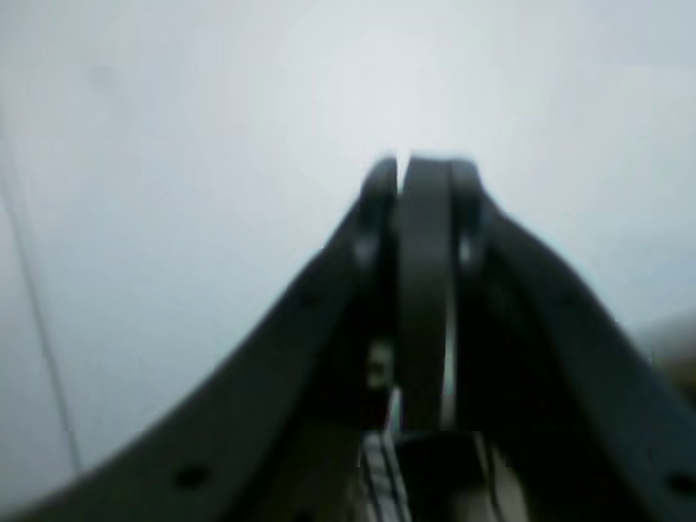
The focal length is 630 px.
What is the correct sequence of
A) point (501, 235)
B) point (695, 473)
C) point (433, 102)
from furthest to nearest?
point (433, 102) → point (501, 235) → point (695, 473)

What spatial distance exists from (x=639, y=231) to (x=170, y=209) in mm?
128

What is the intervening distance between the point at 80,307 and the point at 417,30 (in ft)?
0.399

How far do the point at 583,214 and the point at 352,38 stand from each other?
0.078 metres

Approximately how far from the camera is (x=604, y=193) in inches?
6.16

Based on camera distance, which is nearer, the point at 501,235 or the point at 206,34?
the point at 501,235

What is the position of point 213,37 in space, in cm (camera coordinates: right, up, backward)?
(-3.6, 6.2, -17.9)

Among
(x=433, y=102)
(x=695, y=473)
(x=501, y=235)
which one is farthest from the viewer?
(x=433, y=102)

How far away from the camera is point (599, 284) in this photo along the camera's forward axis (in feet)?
0.516

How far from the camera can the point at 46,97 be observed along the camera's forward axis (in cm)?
18.9

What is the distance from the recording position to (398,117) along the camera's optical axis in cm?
16.8

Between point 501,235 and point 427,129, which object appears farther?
point 427,129

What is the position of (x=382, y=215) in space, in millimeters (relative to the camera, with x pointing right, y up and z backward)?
(6, 7, -98)

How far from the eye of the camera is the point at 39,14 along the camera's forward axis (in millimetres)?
190

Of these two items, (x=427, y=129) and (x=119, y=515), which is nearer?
(x=119, y=515)

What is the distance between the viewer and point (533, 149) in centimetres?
16.0

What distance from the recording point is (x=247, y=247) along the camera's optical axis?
0.177 meters

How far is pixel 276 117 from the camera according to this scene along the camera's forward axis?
0.574 feet

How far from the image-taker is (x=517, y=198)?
0.161 meters

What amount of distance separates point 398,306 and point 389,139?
0.287ft

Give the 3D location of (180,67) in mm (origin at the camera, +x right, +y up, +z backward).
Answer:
(-45, 53, -181)

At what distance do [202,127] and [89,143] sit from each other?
0.033m

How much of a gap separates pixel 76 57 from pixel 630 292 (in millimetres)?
166
